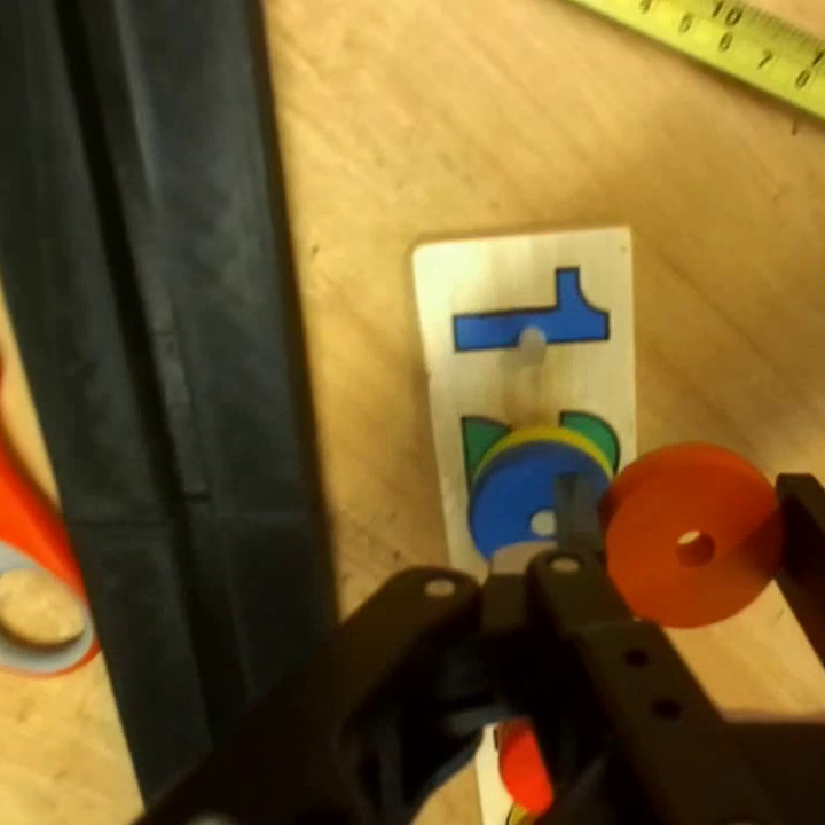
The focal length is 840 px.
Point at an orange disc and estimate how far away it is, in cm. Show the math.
Pixel: (693, 531)
Endpoints: (684, 445), (701, 626)
Apparent span = √((701 − 684)² + (626 − 445)²) = 182 px
Real span ≈ 3.8 cm
Distance = focal length × real span ÷ apparent span = 840 × 3.8 ÷ 182 = 17.5 cm
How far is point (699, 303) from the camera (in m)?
0.219
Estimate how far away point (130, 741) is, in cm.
24.4
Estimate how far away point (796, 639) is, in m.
0.263
